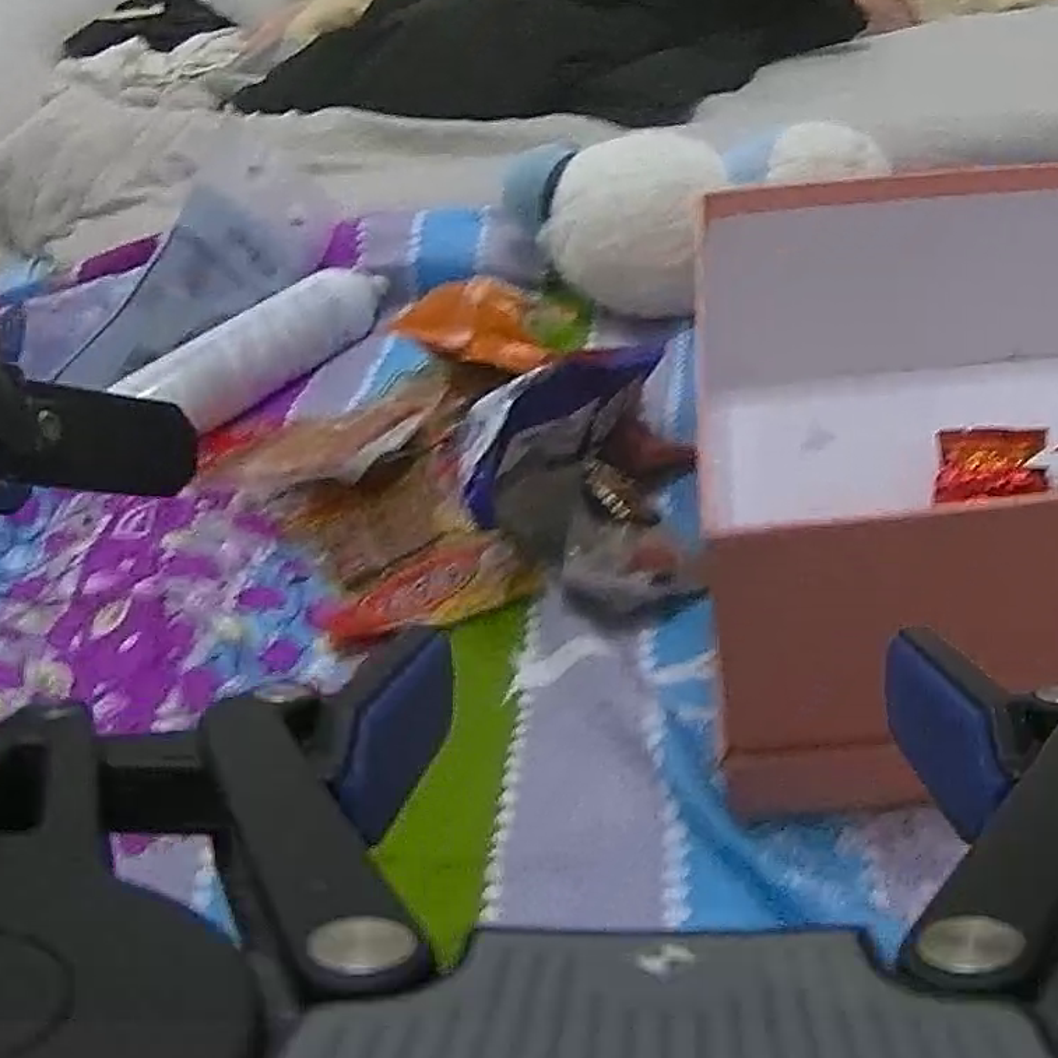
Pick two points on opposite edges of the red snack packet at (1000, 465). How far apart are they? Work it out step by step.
Physical size: about 4.6 cm
Endpoints: (937, 465), (1036, 465)
Apparent size = 1036 - 937 = 99 px
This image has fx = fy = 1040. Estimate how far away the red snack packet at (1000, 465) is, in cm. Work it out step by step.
Depth = focal length * physical size / apparent size = 1040 * 4.6 / 99 = 48.3 cm
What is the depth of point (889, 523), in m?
0.27
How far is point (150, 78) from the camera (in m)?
1.74
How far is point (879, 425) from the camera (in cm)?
53.4
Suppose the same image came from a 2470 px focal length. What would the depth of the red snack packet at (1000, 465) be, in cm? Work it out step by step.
Depth = focal length * physical size / apparent size = 2470 * 4.6 / 99 = 114.8 cm
